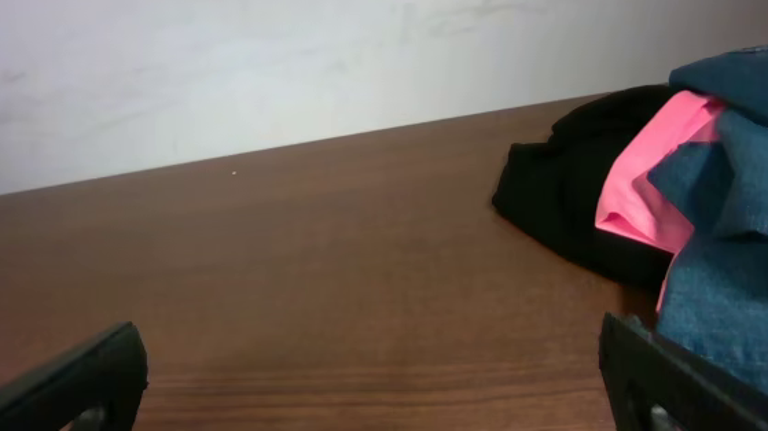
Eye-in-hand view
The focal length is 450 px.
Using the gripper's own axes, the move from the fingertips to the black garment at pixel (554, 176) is 0.165 m right, 0.080 m down and 0.272 m forward.
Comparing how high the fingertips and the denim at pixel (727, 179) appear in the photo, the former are lower.
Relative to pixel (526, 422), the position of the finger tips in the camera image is higher.
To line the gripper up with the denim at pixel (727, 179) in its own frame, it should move 0.216 m right and 0.034 m down.
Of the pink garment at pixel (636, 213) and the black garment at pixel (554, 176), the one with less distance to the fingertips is the pink garment.
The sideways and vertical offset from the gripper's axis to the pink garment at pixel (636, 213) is 0.186 m right and 0.070 m down.
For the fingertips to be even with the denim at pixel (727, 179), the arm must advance 0.165 m.
